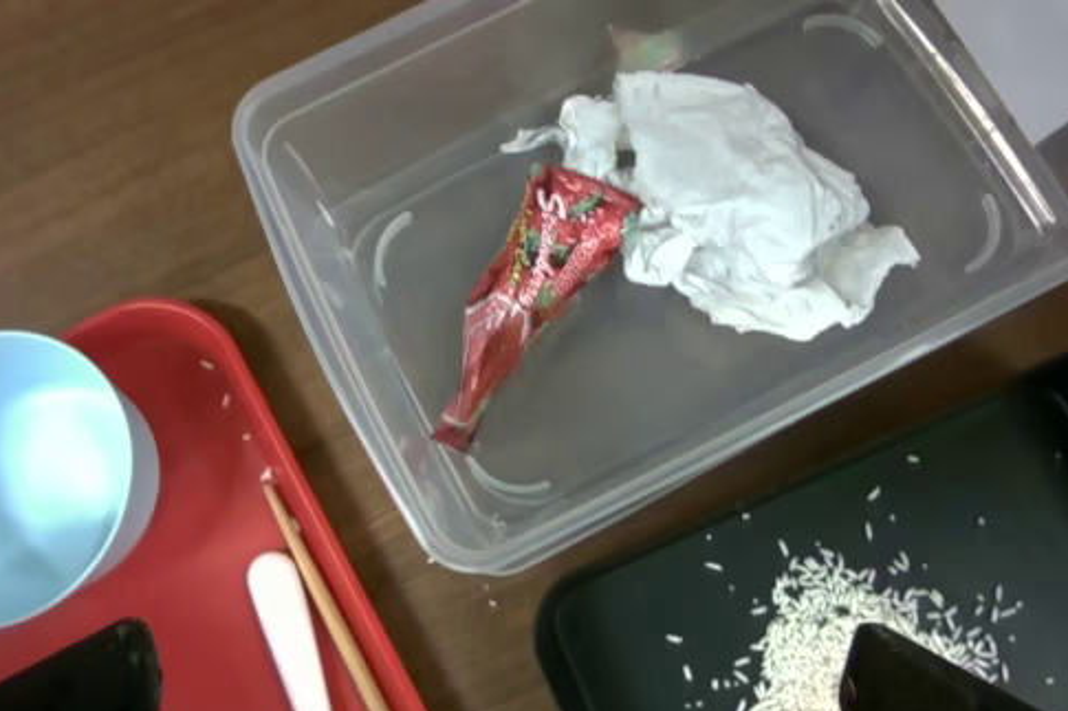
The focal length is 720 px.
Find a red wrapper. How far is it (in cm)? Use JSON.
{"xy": [578, 210], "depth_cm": 31.7}
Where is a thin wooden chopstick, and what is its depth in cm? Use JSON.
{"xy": [338, 628], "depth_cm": 30.4}
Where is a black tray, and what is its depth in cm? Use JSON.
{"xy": [1062, 469], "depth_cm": 31.1}
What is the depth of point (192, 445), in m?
0.33
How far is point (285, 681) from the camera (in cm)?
30.1
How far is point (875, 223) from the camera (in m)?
0.33
